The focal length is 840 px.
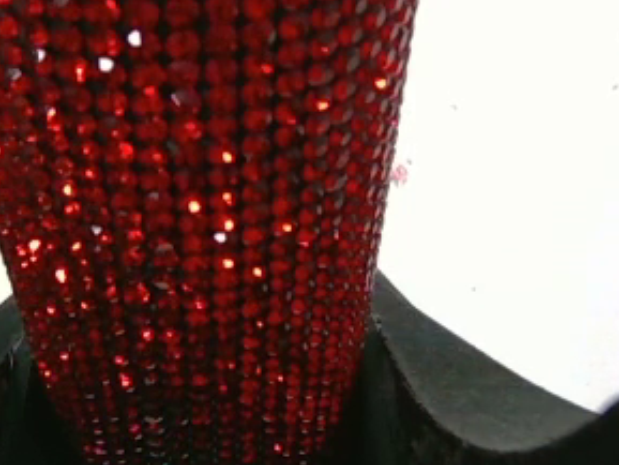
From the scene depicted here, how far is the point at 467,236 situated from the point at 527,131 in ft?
0.21

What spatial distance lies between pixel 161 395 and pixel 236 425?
0.040 ft

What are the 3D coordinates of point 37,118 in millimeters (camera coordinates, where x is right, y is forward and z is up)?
(-21, 64, 9)

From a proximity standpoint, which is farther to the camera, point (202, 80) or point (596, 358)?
point (596, 358)

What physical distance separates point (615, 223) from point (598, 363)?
0.07 m

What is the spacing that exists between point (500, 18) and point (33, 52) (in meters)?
0.42

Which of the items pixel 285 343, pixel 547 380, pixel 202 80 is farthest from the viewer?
pixel 547 380

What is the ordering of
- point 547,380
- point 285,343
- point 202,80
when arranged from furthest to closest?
point 547,380, point 285,343, point 202,80

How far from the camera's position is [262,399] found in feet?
0.27

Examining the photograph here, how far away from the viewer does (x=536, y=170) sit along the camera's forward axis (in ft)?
1.35

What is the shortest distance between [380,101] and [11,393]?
0.05 metres

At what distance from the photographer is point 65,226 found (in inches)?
2.80

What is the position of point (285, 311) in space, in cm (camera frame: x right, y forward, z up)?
(-0.2, 8.0, -0.7)

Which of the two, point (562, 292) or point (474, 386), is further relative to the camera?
point (562, 292)

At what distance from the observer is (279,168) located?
0.224 feet

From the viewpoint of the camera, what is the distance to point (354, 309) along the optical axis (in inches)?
3.56

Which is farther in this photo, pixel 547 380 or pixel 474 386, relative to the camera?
pixel 547 380

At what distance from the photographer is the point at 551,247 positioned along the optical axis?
39.8cm

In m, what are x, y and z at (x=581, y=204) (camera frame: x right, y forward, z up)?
(0.127, 0.405, 0.014)

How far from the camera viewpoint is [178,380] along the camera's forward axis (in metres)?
0.09

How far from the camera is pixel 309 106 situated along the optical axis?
0.07 metres

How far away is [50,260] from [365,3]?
0.04m

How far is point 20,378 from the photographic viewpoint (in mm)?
96
